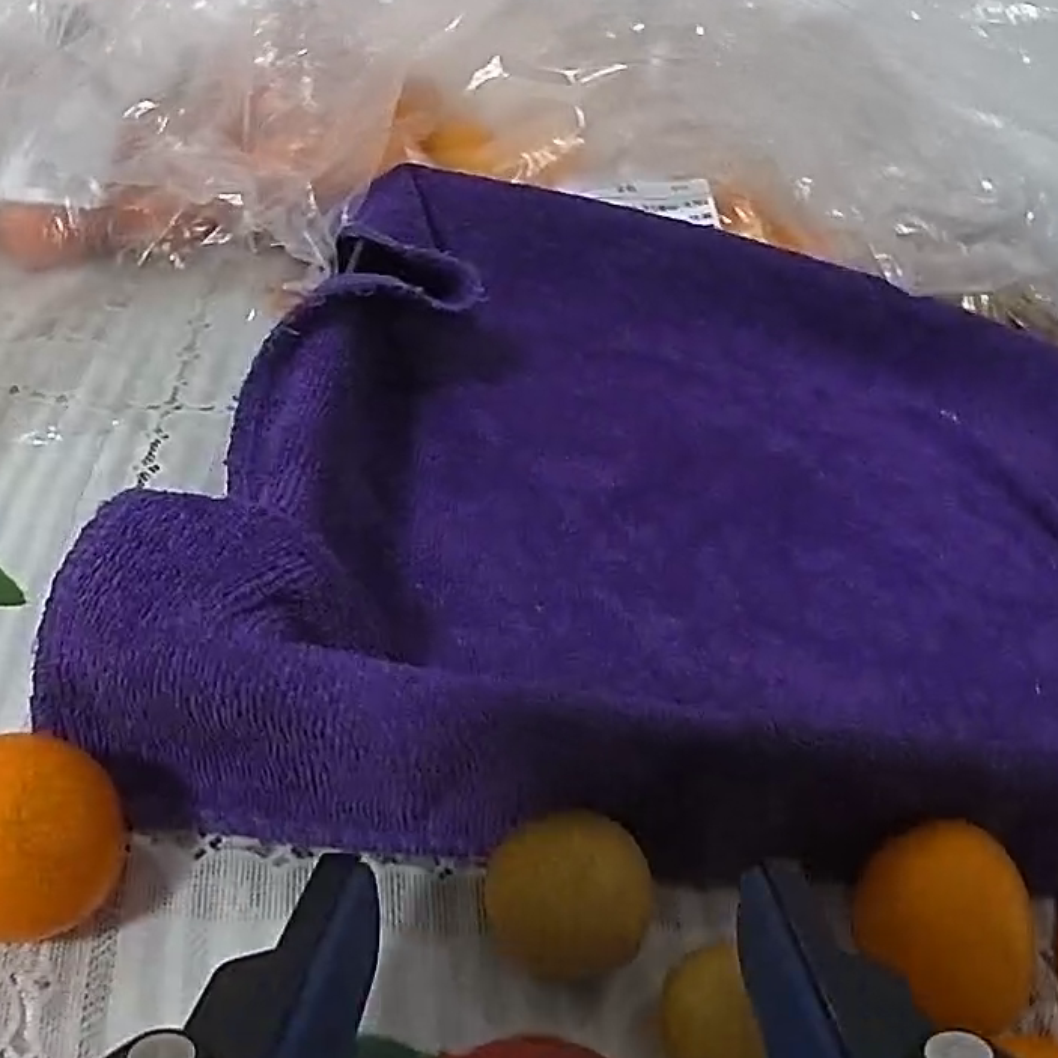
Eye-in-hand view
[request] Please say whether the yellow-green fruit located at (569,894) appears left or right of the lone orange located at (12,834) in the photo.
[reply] right
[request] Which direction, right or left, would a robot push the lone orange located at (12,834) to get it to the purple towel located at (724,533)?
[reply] right
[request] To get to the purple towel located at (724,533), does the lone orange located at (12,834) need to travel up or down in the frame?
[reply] up
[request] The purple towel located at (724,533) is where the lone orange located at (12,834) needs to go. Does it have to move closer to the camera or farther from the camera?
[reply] farther
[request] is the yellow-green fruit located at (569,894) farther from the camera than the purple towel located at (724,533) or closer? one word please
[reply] closer
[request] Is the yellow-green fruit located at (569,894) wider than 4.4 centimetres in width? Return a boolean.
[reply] false
